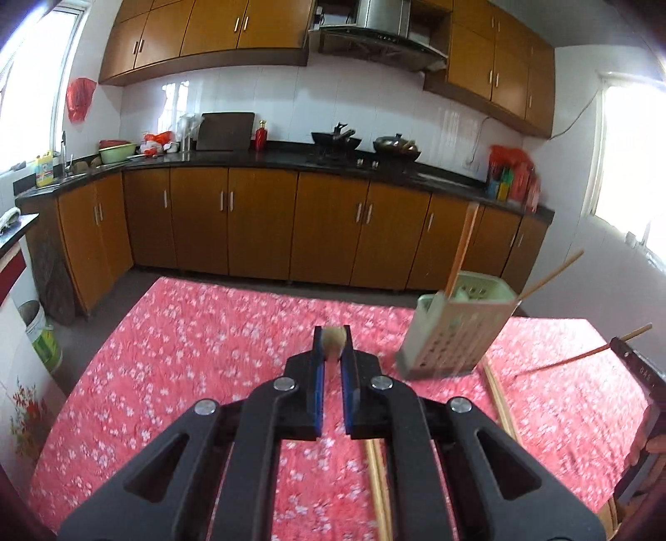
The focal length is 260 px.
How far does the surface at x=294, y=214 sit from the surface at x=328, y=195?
0.7 ft
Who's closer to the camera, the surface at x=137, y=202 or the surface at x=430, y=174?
the surface at x=137, y=202
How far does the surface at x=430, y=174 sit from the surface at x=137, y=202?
6.8 ft
